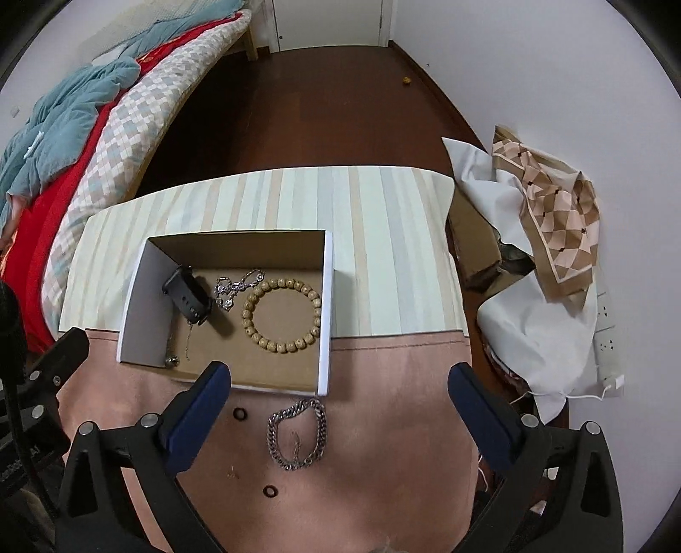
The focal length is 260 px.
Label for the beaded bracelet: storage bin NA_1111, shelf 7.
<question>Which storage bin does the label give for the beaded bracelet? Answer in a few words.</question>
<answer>Storage bin NA_1111</answer>
<question>Distance of the black watch near (189, 295) from the lens? [centimetres] Answer in JSON.</question>
<answer>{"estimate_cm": 19.6}</answer>
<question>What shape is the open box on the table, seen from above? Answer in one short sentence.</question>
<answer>The box is roughly rectangular.</answer>
<question>What's the camera depth reading for the open cardboard box near (326, 322)? [centimetres] Answer in JSON.</question>
<answer>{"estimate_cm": 17.2}</answer>
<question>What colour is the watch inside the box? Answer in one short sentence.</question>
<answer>The watch is black.</answer>
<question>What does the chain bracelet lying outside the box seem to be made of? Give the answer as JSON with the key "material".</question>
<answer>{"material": "metal"}</answer>
